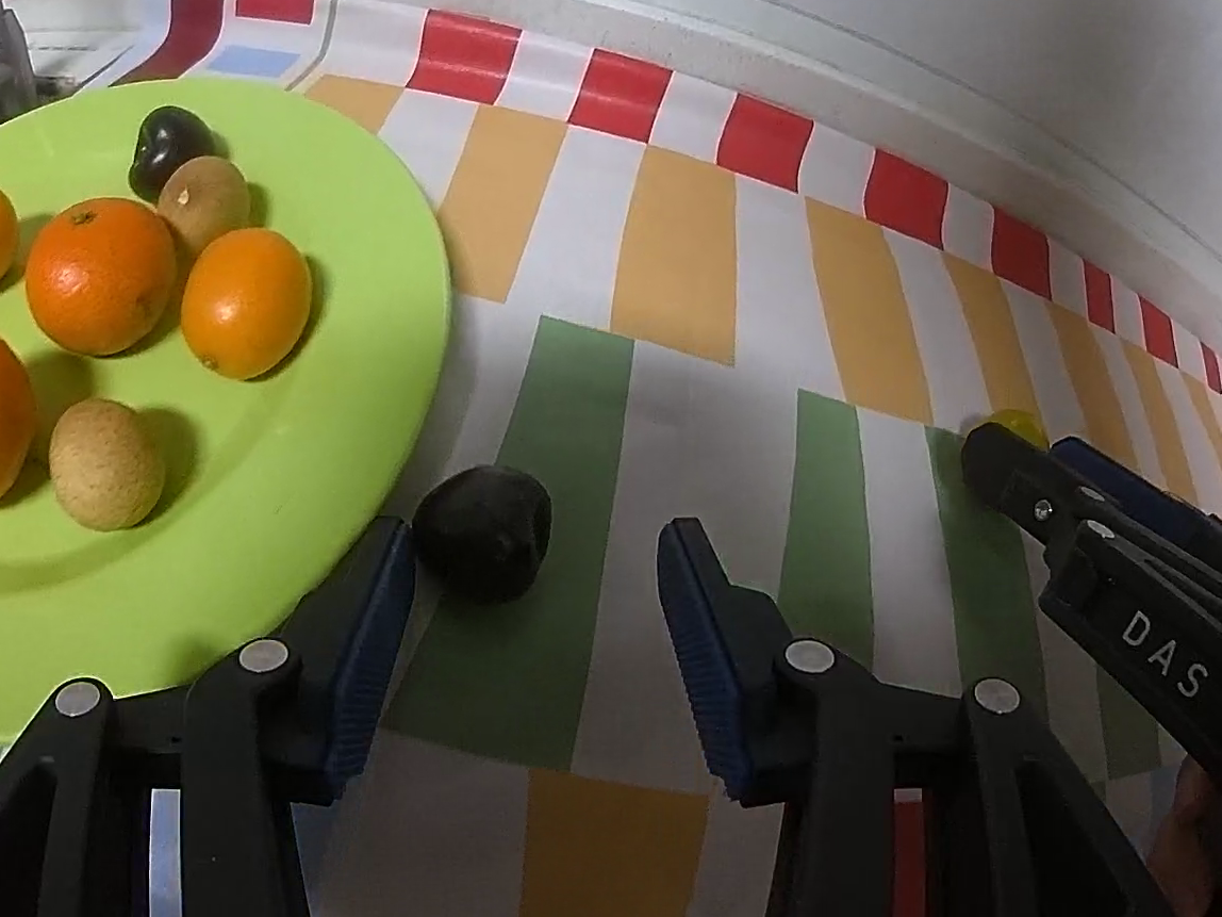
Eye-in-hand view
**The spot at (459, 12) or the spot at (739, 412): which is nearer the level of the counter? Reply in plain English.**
The one that's lower is the spot at (739, 412).

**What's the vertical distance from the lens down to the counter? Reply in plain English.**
The camera is 13.1 cm above the counter.

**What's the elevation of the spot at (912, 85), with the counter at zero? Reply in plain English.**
The spot at (912, 85) is 5.1 cm above the counter.

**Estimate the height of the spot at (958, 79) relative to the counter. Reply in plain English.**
Relative to the counter, the height of the spot at (958, 79) is 6.4 cm.

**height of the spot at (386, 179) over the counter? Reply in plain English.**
The spot at (386, 179) is 2.0 cm above the counter.

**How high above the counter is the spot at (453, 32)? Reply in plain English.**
Measured up from the counter, the spot at (453, 32) is at 1.9 cm.

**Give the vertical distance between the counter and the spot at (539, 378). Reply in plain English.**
Measured up from the counter, the spot at (539, 378) is at 0.0 cm.

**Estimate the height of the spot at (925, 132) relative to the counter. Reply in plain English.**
The spot at (925, 132) is 3.6 cm above the counter.

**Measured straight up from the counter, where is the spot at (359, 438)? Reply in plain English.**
Relative to the counter, the height of the spot at (359, 438) is 1.7 cm.

